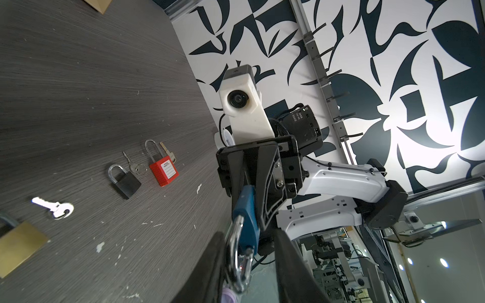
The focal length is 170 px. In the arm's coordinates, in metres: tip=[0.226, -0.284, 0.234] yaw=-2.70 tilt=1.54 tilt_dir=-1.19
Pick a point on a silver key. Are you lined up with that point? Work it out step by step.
Silver key: at (61, 209)
Where the gripper would land if lowered straight down: (236, 246)
Offset right in the picture ≈ -0.040 m
Offset up in the picture ≈ 0.077 m
Picture right, in the arm's axes = (cos(yaw), sin(yaw)) = (cos(-2.70), sin(-2.70)) = (-0.904, -0.427)
Picture up, in the arm's axes = (-sin(yaw), cos(yaw)) = (0.427, -0.904)
Move = offset right × picture right + offset up × picture up = -0.040 × (-0.904, -0.427) + 0.077 × (0.427, -0.904) = (0.069, -0.053) m
Target = tip + move = (0.226, -0.284) + (0.069, -0.053) = (0.295, -0.337) m
Distance to move = √(0.069² + (-0.053)²) = 0.087 m
Lined up (within 0.02 m)? 0.087 ≥ 0.02, so no
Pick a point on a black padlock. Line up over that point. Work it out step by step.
Black padlock: at (128, 184)
Where the gripper would land if lowered straight down: (236, 246)
Offset right in the picture ≈ -0.004 m
Offset up in the picture ≈ 0.143 m
Picture right, in the arm's axes = (cos(yaw), sin(yaw)) = (cos(-2.70), sin(-2.70)) = (-0.904, -0.427)
Picture up, in the arm's axes = (-sin(yaw), cos(yaw)) = (0.427, -0.904)
Move = offset right × picture right + offset up × picture up = -0.004 × (-0.904, -0.427) + 0.143 × (0.427, -0.904) = (0.065, -0.128) m
Target = tip + move = (0.226, -0.284) + (0.065, -0.128) = (0.291, -0.412) m
Distance to move = √(0.065² + (-0.128)²) = 0.144 m
Lined up before the move (within 0.02 m)? 0.144 ≥ 0.02, so no
